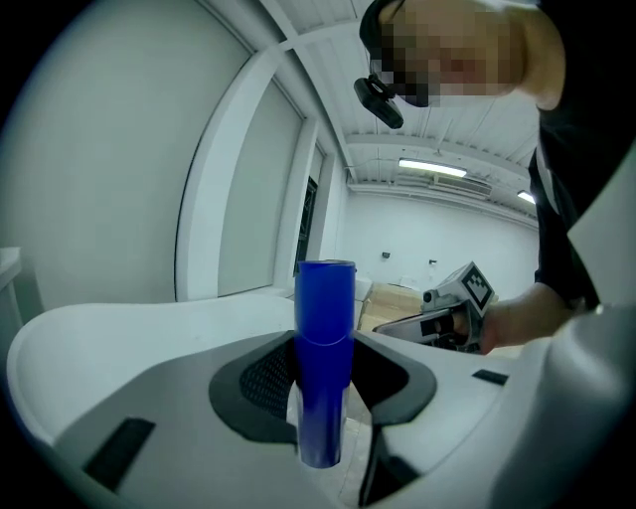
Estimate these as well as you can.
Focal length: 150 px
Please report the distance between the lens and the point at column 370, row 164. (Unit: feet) roughly 8.9 ft
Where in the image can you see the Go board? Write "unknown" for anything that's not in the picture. unknown
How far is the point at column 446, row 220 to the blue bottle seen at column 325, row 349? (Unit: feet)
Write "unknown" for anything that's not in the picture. roughly 13.3 ft
